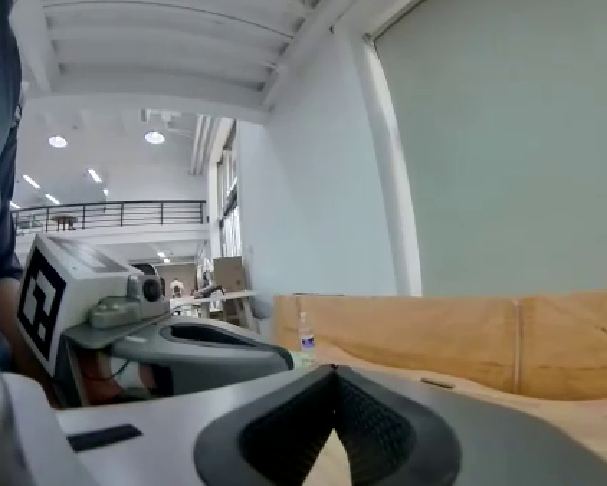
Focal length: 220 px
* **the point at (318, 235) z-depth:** 1.35 metres
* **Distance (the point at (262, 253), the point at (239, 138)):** 1.90 metres
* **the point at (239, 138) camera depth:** 3.06 metres
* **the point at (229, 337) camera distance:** 0.15 metres
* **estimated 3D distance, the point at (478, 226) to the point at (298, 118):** 1.43 metres
